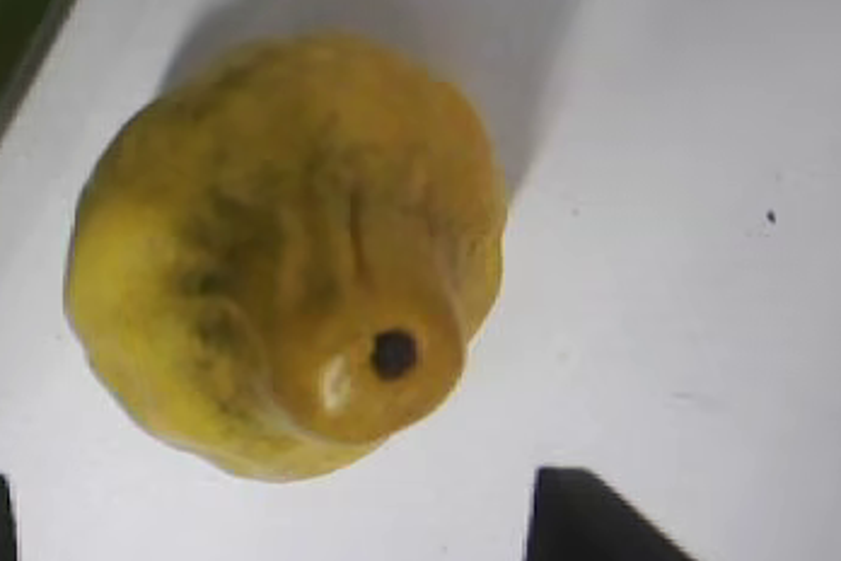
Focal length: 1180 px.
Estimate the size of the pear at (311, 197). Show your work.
Physical span ≈ 7.3 cm
Edges: (193, 453), (382, 47)
Apparent span = sqrt((382 - 193)^2 + (453 - 47)^2) = 448 px
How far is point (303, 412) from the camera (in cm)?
15.4
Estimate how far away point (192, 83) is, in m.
0.197
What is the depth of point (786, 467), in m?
0.230
